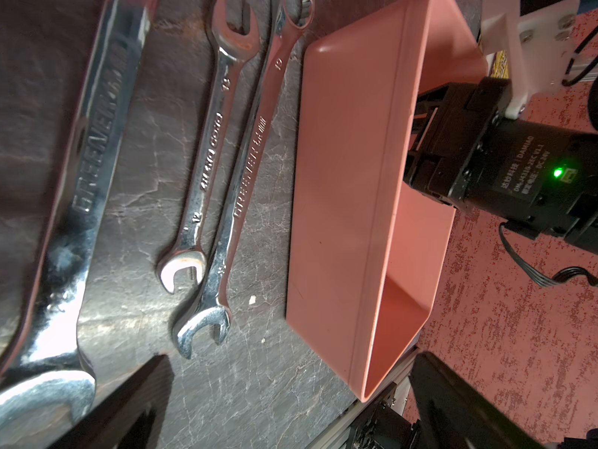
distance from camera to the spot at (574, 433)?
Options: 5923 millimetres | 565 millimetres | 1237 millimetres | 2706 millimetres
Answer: 565 millimetres
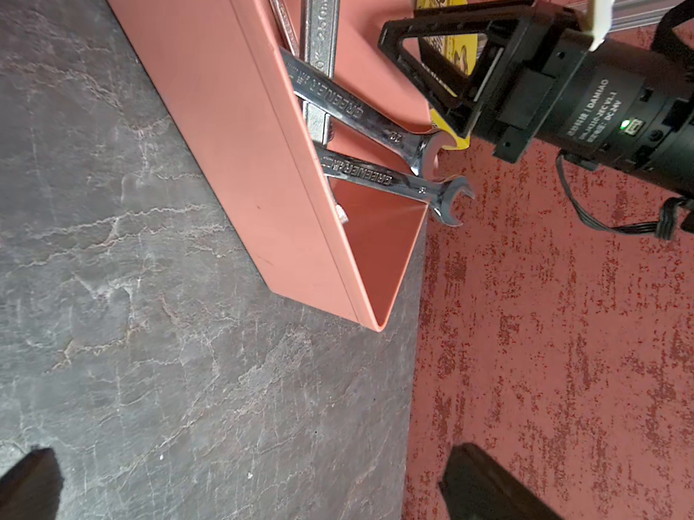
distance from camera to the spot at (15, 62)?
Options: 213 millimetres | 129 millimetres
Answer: 129 millimetres
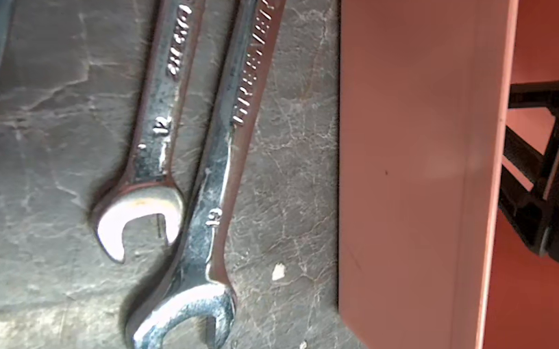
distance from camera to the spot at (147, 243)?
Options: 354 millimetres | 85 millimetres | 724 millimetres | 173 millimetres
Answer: 173 millimetres
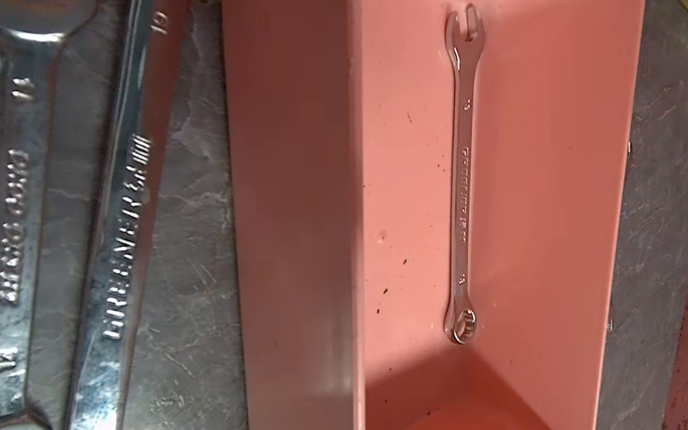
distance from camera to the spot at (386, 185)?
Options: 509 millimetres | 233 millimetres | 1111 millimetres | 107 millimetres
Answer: 233 millimetres
